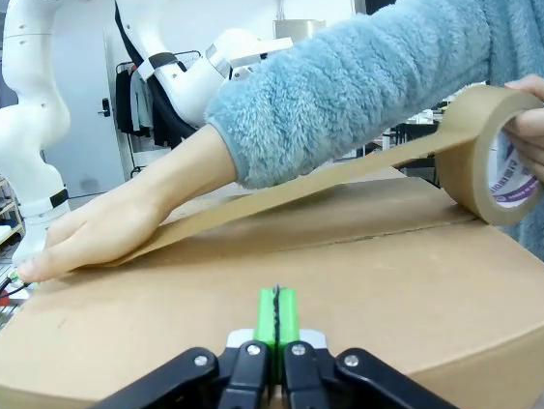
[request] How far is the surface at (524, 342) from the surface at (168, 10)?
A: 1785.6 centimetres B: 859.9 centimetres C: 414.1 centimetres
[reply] C
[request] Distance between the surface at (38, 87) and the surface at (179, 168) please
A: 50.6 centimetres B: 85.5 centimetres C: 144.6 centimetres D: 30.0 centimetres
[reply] A
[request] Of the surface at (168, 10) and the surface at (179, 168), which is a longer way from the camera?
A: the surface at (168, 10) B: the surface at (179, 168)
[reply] A
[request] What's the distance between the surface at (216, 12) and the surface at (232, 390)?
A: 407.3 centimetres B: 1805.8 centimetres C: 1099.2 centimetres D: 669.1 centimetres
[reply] A
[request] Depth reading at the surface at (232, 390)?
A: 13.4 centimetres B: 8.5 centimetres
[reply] B
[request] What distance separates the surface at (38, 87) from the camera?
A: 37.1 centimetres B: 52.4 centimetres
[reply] B
